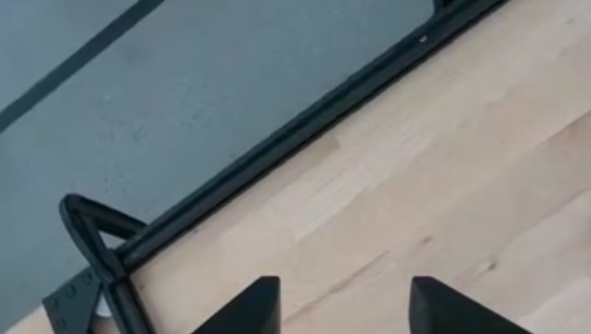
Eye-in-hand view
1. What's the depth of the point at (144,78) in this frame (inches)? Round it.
67
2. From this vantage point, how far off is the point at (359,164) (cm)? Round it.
45
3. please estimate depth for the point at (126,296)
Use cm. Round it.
46
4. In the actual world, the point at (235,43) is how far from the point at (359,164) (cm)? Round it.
125
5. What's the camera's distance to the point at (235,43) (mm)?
1625
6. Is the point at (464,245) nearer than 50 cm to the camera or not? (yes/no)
yes
